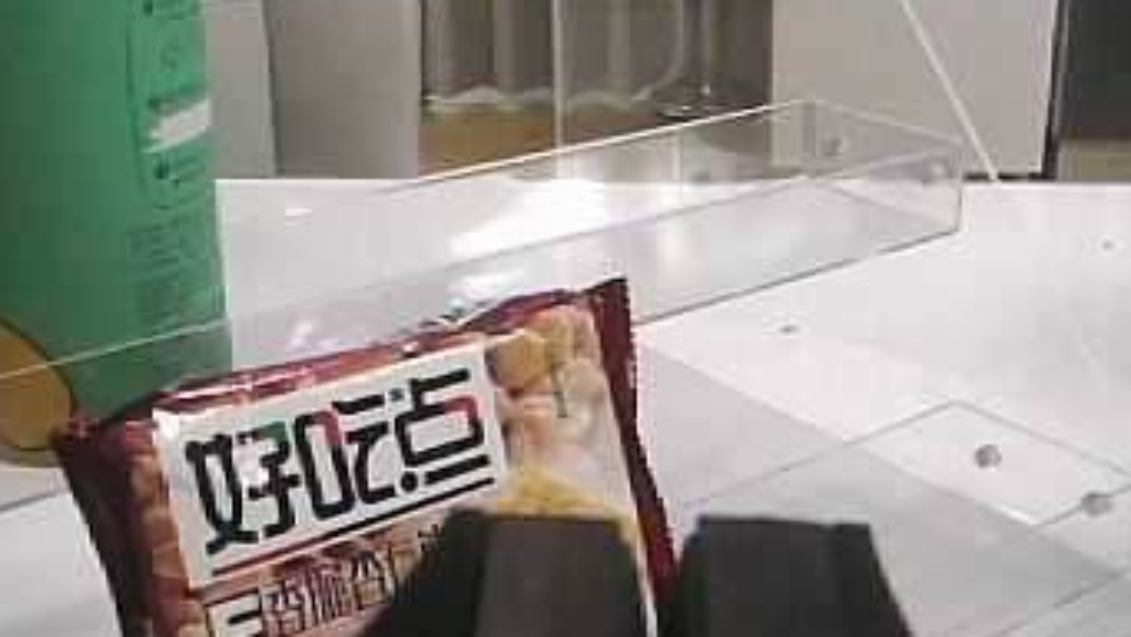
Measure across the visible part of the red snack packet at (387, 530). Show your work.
True size ≈ 13.3 cm
Edges: (116, 606), (643, 460)
Apparent size = √((643 - 116)² + (606 - 460)²) = 547 px
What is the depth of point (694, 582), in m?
0.105
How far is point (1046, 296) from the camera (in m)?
0.765
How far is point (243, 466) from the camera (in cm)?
34.6
